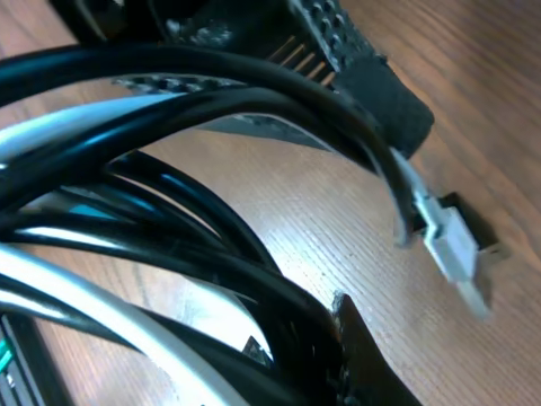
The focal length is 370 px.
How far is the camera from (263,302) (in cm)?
8.0

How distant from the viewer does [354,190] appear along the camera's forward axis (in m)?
0.27

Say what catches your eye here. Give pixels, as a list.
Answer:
- white plug (452, 244)

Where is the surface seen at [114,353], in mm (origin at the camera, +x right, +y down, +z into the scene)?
(-147, 143, 358)

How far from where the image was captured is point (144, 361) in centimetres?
34.0

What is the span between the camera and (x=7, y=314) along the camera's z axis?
0.41 m

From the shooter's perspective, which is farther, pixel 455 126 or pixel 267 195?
pixel 267 195

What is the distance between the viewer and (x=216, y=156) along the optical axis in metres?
0.33

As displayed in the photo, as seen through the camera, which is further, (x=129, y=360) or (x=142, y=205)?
(x=129, y=360)

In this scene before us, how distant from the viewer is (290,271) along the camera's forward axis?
11.31 inches

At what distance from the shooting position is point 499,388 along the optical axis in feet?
0.71

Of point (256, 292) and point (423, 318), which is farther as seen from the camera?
point (423, 318)

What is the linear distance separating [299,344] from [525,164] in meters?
0.23

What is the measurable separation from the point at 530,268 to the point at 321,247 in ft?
0.45

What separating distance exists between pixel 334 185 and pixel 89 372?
301 millimetres

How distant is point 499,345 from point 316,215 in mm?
149

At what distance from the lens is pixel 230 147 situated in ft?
1.07

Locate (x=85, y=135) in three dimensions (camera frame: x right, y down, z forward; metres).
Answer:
(-0.037, -0.013, 0.076)
